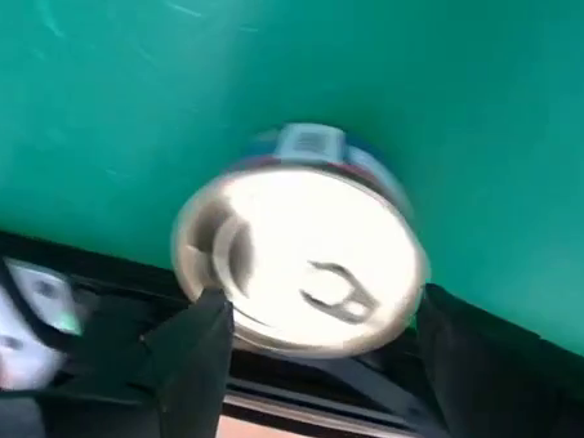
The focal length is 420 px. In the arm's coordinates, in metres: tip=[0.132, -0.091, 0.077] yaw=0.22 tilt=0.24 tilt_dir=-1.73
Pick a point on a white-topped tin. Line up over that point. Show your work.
White-topped tin: pixel (301, 278)
Where the gripper would land: (325, 235)
Error right in the image ≈ -0.008 m
Error up in the image ≈ -0.019 m
Image right, in the arm's axes = (cos(yaw), sin(yaw)) = (cos(0.22), sin(0.22)) = (0.976, 0.218)
Image up, in the arm's axes = (-sin(yaw), cos(yaw)) = (-0.218, 0.976)
Move = error right × image right + error up × image up = -0.008 × (0.976, 0.218) + (-0.019) × (-0.218, 0.976) = (-0.004, -0.020) m
Goal = tip + move = (0.132, -0.091) + (-0.004, -0.020) = (0.128, -0.111) m
Length of the move = √((-0.004)² + (-0.020)²) = 0.02040 m
Lined up before moving (within 0.02 m)? 0.02040 ≥ 0.02, so no
